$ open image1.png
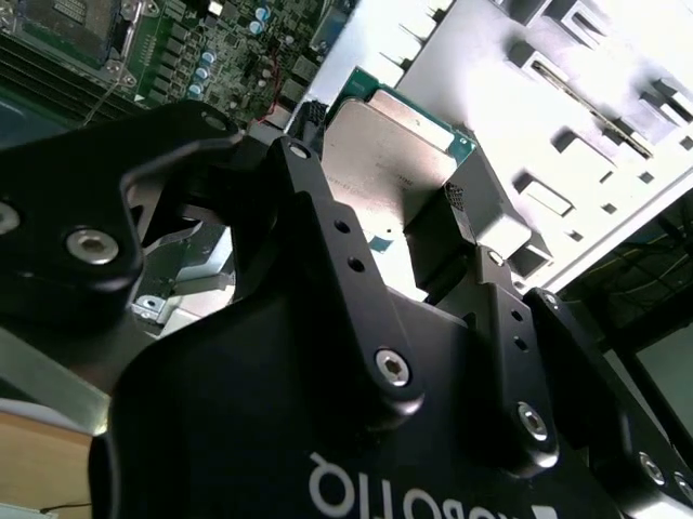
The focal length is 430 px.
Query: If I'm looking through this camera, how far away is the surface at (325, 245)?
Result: 8.3 cm.
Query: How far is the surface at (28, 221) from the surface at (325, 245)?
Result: 4.7 cm.
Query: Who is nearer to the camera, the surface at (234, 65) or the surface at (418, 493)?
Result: The surface at (418, 493).
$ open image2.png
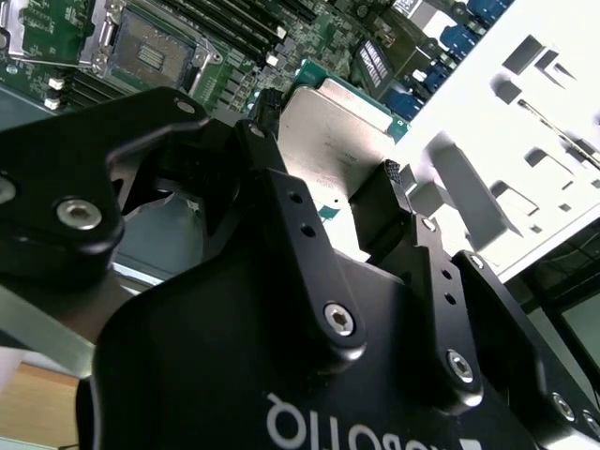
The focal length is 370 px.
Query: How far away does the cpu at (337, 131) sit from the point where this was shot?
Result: 14.3 cm.
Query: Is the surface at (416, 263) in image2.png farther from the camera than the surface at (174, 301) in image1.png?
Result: Nope.
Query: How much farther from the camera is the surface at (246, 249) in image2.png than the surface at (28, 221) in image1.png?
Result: 2.1 cm.
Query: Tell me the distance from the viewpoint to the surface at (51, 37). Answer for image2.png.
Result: 29.8 cm.
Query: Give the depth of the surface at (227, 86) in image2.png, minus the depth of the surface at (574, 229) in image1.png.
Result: -10.6 cm.
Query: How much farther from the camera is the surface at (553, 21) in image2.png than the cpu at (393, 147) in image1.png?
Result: 16.0 cm.
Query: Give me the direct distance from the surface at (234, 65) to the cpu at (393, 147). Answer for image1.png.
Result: 21.6 cm.
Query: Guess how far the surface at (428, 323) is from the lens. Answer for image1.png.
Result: 9.5 cm.
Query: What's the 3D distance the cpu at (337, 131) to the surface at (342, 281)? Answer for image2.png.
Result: 8.2 cm.
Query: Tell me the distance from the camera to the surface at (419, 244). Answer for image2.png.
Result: 11.3 cm.
